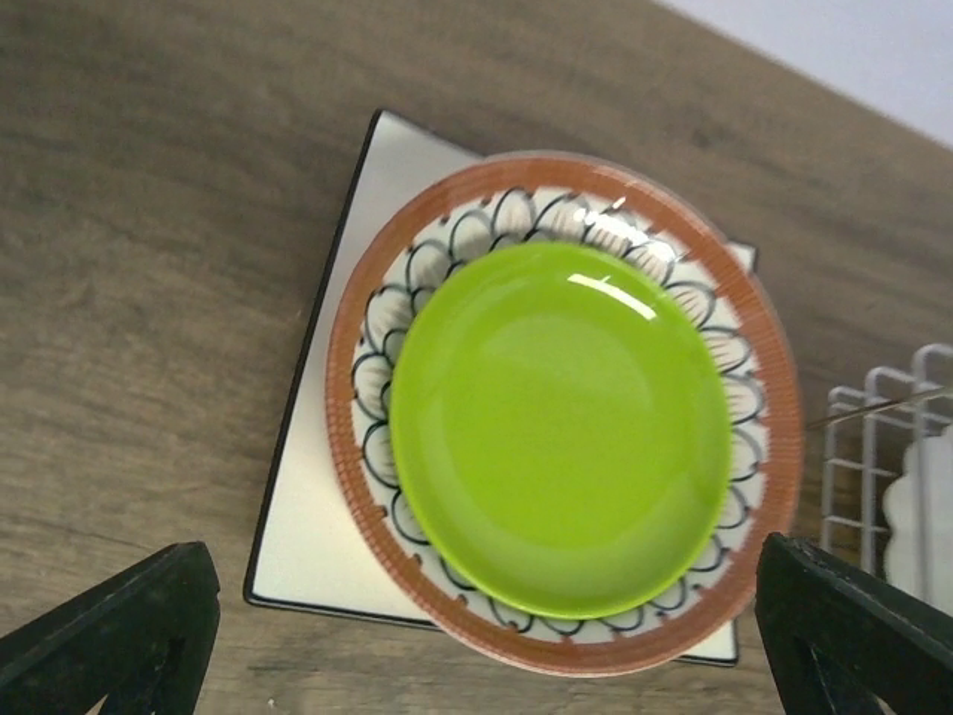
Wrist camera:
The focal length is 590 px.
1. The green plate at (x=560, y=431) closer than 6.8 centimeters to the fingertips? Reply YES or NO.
NO
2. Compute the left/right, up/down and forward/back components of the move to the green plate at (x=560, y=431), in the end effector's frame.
right 3.2 centimeters, down 5.8 centimeters, forward 13.9 centimeters
